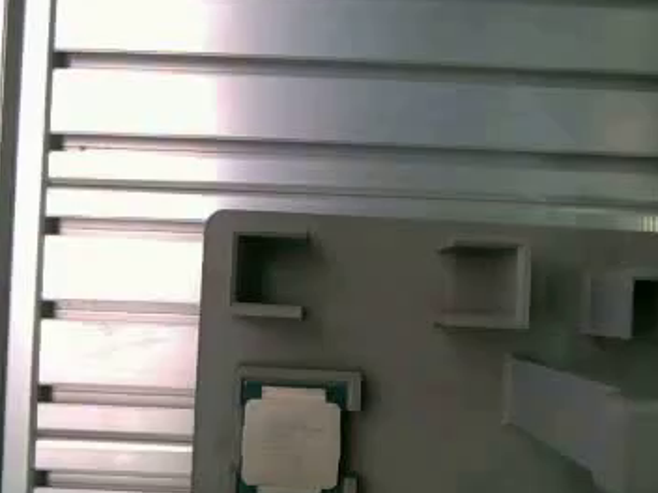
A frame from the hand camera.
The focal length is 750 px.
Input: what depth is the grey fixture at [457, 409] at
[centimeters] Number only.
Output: 34.2
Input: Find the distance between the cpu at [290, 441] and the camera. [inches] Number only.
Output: 12.8
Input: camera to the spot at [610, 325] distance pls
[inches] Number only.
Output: 12.6
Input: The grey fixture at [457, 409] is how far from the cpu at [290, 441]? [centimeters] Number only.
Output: 7.9
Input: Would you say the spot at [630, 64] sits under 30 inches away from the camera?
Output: Yes.
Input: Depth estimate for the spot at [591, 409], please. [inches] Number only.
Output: 9.0
